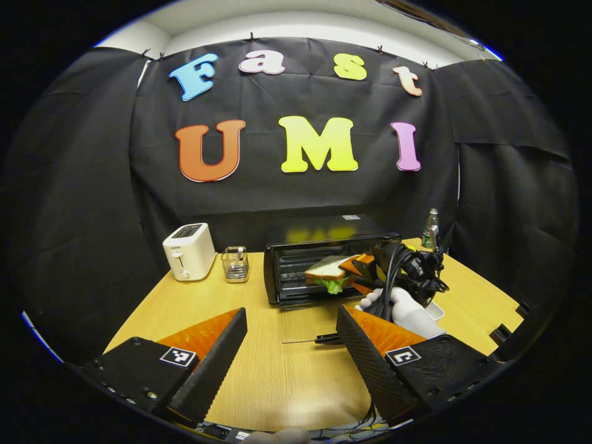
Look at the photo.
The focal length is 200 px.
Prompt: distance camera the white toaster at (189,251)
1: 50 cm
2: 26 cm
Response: 1

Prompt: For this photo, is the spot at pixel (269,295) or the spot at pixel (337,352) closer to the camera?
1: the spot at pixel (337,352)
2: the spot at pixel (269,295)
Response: 1

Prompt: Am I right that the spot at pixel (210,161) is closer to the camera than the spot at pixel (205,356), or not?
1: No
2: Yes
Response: 1

